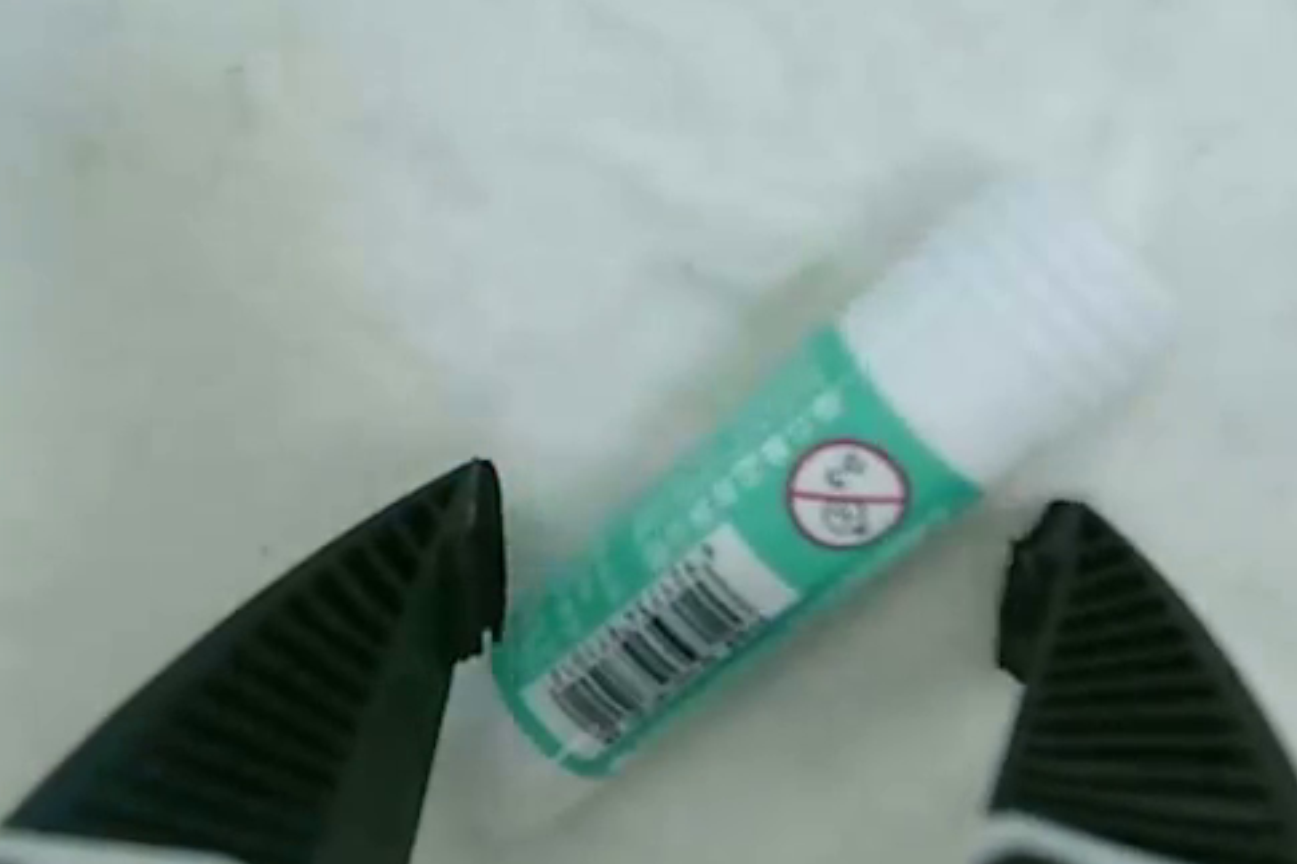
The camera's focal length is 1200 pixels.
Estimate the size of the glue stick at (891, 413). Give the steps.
True size ≈ 8.9 cm
Endpoints: (494, 715), (1114, 244)
Size in pixels = √((1114 - 494)² + (715 - 244)²) = 779 px
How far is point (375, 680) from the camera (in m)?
0.101
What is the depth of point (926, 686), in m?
0.141
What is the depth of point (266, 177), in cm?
14.5
